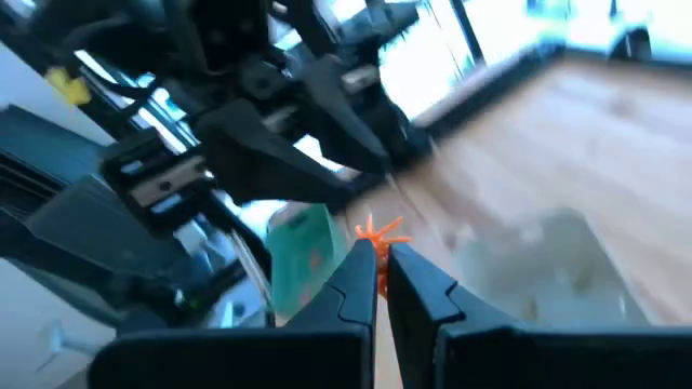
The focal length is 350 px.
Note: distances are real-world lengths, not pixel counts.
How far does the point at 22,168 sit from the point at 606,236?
3098 millimetres

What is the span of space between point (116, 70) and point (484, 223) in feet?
1.520

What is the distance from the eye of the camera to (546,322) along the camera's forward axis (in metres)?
0.368

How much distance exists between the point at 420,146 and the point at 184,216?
21.87 inches

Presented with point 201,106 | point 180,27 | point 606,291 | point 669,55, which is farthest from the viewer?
point 669,55

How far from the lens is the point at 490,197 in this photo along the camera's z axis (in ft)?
1.758

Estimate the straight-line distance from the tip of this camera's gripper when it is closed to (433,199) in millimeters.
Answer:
513

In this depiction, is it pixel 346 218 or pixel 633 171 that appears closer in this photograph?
pixel 633 171

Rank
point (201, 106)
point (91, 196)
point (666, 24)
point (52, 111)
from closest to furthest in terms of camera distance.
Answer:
point (201, 106) → point (666, 24) → point (91, 196) → point (52, 111)

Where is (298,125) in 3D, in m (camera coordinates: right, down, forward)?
(-0.035, -0.044, 0.228)

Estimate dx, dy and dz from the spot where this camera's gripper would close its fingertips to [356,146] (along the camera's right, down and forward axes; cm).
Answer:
(-0.9, -4.5, 8.2)

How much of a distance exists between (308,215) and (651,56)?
61.8 centimetres

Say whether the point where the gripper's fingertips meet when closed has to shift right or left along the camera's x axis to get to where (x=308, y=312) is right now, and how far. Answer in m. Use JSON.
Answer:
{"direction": "left", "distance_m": 0.018}

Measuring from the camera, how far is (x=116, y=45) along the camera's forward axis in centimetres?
21.1

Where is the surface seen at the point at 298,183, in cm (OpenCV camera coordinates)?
(-2.8, -0.6, 18.0)

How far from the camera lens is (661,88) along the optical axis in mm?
497

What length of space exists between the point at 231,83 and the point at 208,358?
210 mm

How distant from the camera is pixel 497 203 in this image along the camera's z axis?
1.703 feet

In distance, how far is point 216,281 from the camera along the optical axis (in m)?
0.785

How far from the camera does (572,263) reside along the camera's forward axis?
1.285 feet

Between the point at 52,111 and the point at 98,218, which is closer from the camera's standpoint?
the point at 98,218

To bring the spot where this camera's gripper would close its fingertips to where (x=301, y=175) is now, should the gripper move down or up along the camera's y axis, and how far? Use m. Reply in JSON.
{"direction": "up", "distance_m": 0.028}

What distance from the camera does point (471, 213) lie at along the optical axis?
534mm

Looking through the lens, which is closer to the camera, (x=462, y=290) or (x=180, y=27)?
(x=462, y=290)

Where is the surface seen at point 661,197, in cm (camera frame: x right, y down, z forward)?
(34.9, 0.3, 39.3)

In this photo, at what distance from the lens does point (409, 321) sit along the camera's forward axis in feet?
0.248

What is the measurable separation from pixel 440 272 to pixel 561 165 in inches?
20.05
